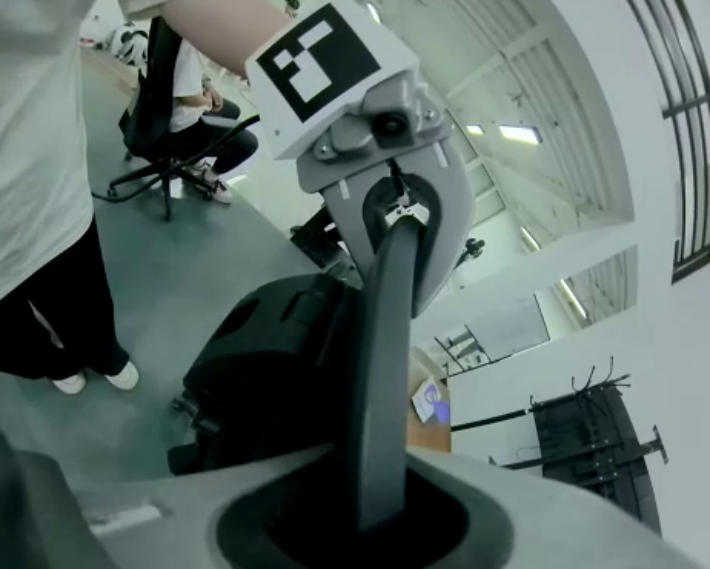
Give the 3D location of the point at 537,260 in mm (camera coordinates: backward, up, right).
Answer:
(-1522, 232, 1406)

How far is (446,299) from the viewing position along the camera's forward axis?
78.58 inches

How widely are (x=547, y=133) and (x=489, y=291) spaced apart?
2.11 m

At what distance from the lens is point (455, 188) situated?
137mm

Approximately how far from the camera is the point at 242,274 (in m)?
1.31

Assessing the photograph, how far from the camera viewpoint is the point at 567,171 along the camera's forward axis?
2.00 meters

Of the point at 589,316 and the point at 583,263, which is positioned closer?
the point at 583,263

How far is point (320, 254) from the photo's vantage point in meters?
1.88

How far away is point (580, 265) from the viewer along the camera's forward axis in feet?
4.27

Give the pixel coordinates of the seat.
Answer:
(269,360)

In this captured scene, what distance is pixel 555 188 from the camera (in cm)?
247.4

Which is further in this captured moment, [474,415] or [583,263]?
[474,415]

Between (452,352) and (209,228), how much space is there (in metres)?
3.69

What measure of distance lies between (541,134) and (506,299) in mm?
2224

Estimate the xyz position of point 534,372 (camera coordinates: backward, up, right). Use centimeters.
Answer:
(-166.8, -76.4, 164.2)

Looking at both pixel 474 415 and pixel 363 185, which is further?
pixel 474 415

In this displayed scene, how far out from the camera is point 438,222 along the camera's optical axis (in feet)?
0.47

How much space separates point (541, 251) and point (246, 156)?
2150 millimetres
